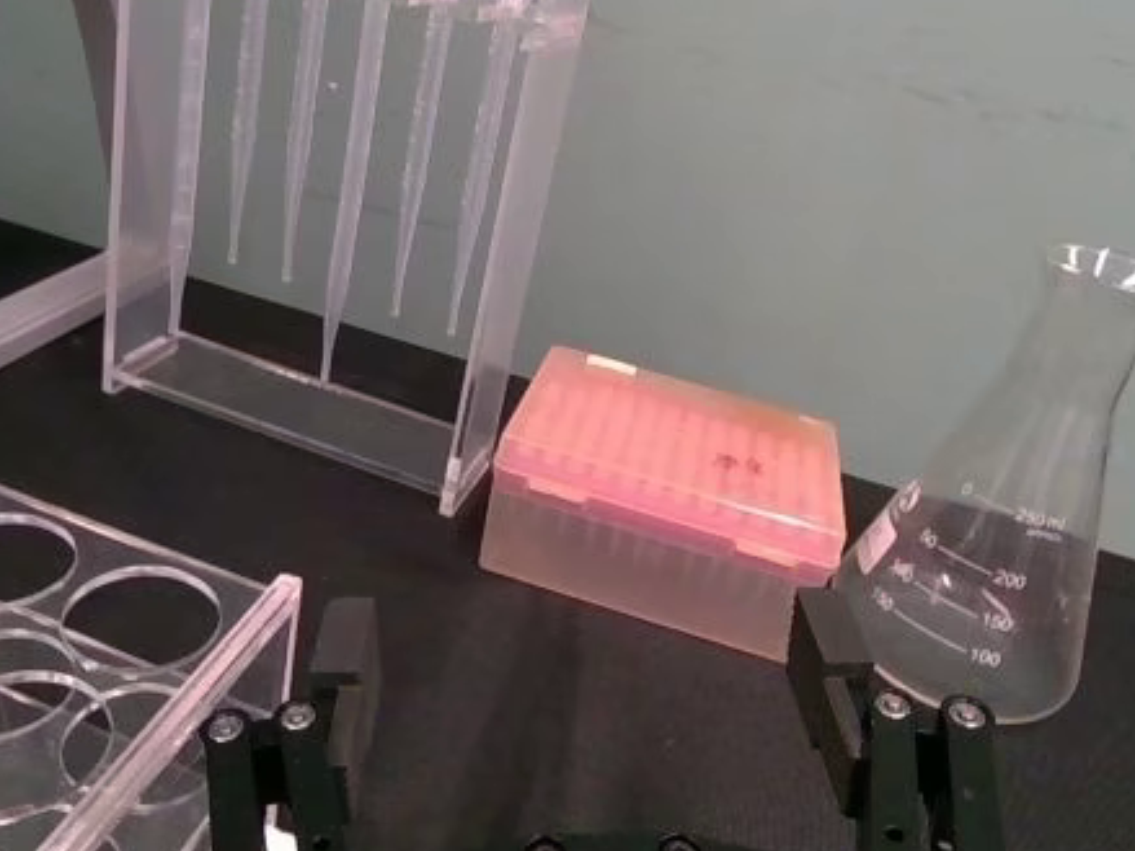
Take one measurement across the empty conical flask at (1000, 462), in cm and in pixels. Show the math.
Real size ≈ 15.1 cm
Endpoints: (936, 704), (1058, 247)
Apparent size = √((1058 − 936)² + (704 − 247)²) = 473 px
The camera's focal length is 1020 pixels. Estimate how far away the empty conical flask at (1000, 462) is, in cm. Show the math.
Distance from the camera = focal length × real size / apparent size = 1020 × 15.1 / 473 = 32.6 cm
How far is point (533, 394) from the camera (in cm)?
36.5
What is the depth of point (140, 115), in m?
0.37
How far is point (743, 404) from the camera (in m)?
0.39
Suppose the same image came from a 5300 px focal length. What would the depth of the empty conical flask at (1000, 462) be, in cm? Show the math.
Distance from the camera = focal length × real size / apparent size = 5300 × 15.1 / 473 = 169.2 cm
